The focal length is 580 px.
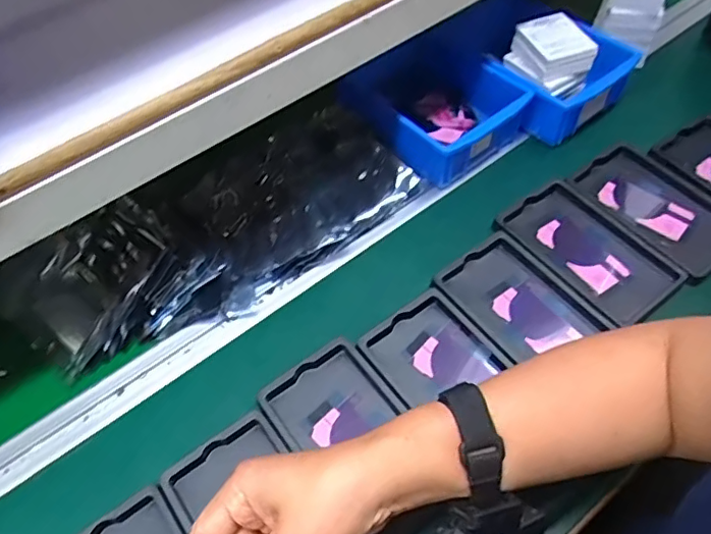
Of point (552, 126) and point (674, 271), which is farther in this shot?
point (552, 126)

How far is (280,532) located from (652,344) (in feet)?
0.834

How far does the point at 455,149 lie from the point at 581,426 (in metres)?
0.314

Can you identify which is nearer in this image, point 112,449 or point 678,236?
point 112,449

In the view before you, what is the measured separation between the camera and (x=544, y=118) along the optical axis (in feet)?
2.051

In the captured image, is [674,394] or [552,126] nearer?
[674,394]

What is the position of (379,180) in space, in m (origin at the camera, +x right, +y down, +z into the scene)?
(0.024, -0.086, 0.582)

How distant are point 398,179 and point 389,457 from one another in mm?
333

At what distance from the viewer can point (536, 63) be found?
23.63 inches

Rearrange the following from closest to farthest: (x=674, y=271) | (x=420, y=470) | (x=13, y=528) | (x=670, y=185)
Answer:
(x=420, y=470)
(x=13, y=528)
(x=674, y=271)
(x=670, y=185)

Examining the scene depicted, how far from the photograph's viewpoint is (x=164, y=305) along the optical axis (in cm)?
53.0

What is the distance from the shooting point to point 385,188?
579mm

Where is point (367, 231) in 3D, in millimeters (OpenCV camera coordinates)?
(12, -36, 594)

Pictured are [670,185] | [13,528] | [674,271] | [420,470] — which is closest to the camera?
[420,470]

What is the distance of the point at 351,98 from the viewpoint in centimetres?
60.6

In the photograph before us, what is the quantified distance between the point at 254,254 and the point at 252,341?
0.290 ft

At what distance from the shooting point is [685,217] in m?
0.577

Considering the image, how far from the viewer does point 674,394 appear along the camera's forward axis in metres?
0.358

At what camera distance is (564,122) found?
2.066ft

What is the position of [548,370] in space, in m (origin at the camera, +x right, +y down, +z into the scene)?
(0.123, 0.066, 0.372)

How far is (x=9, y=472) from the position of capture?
1.554 feet

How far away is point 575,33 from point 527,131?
0.108m

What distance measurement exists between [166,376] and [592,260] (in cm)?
41.1
